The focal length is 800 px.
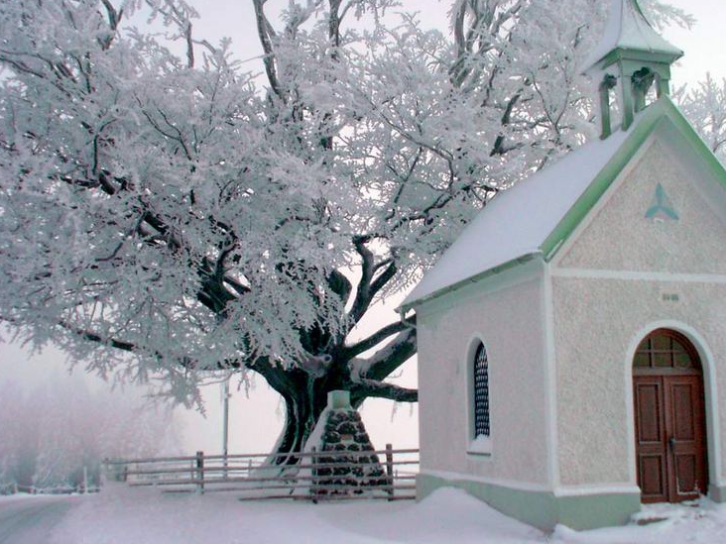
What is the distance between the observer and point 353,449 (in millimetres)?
19694

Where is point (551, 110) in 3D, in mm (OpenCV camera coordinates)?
(5231, -4477, 22184)

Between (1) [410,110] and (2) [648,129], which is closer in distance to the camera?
(2) [648,129]

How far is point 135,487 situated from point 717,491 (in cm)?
1516

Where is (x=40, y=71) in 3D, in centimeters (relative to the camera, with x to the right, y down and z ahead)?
(-744, -462, 1832)

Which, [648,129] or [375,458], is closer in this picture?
[648,129]

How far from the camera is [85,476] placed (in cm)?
3319

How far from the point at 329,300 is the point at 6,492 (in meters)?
17.4

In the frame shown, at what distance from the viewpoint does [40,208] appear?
725 inches

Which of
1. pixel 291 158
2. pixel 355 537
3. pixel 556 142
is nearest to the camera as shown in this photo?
pixel 355 537

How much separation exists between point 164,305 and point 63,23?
6.99 m

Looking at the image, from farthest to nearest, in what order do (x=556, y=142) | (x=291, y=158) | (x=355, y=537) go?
(x=556, y=142) → (x=291, y=158) → (x=355, y=537)

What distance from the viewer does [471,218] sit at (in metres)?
21.3

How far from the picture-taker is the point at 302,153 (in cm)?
2119

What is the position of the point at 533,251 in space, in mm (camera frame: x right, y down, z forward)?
(2536, -310, 11946)

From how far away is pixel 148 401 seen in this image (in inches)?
842

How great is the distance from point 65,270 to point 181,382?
14.6ft

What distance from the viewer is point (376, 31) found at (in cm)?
2237

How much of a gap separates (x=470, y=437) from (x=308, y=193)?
21.9ft

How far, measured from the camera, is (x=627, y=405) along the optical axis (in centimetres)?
1245

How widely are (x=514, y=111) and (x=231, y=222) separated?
9865mm

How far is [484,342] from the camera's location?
14147mm

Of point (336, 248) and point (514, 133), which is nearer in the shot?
point (336, 248)
